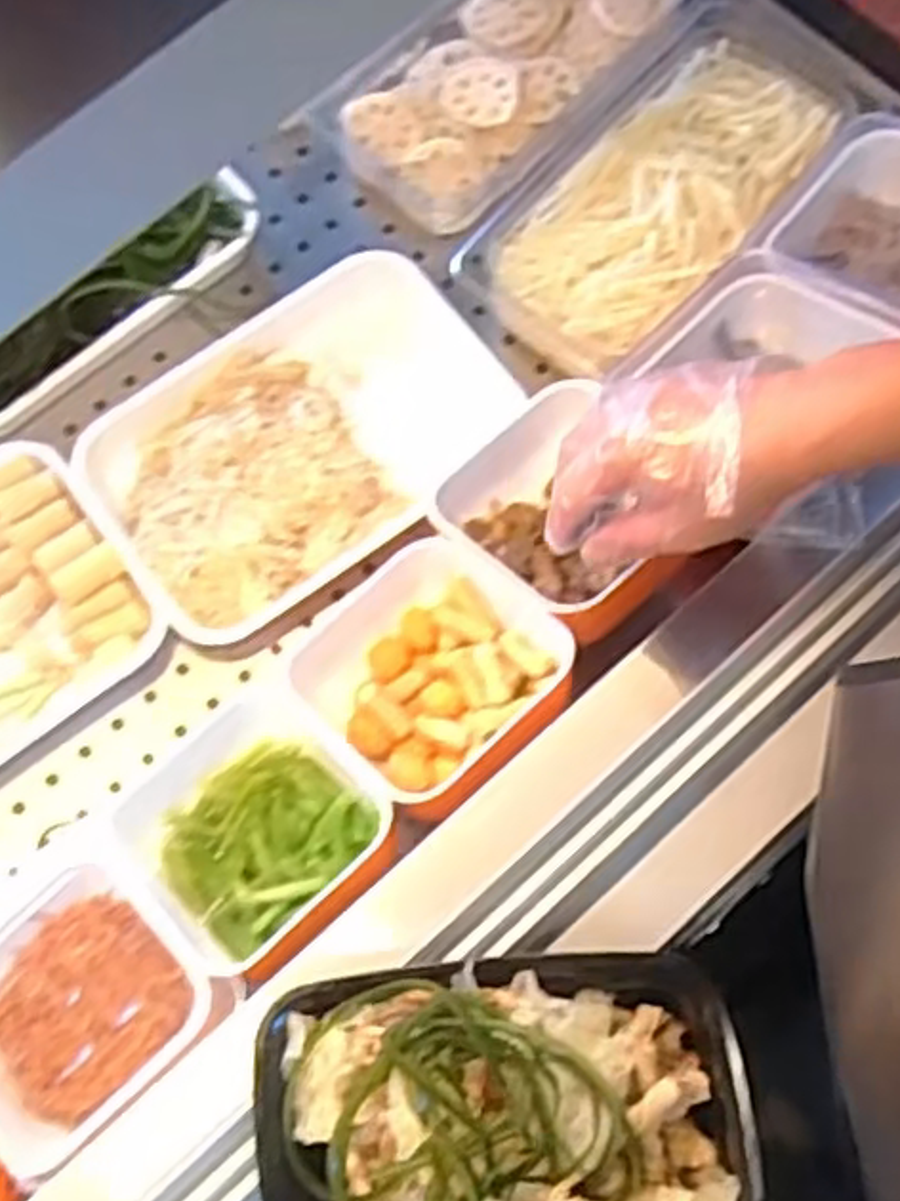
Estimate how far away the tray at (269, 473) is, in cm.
84.2
